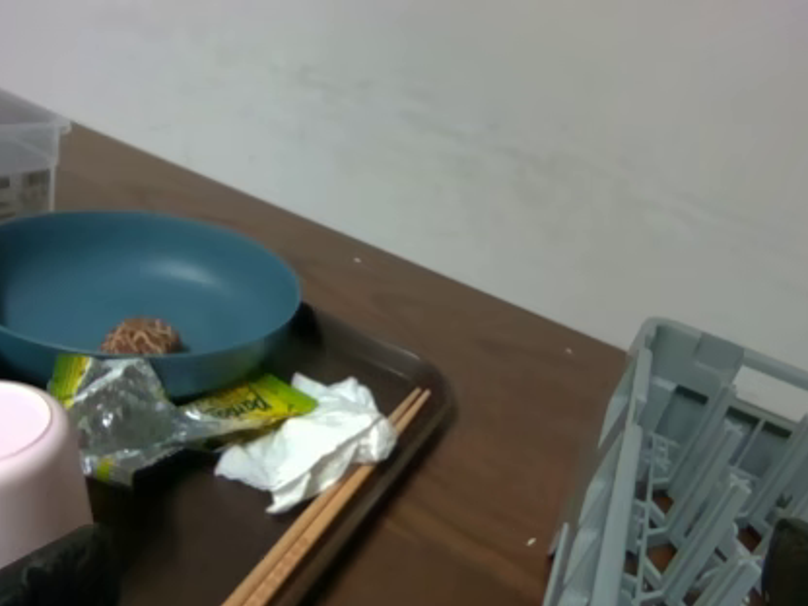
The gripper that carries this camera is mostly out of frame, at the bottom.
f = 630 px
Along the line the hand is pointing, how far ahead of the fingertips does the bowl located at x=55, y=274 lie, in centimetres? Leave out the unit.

33.7

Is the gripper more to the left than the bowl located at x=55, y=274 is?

no

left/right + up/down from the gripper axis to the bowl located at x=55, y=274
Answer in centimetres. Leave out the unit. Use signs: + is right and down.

-26.9, 6.2

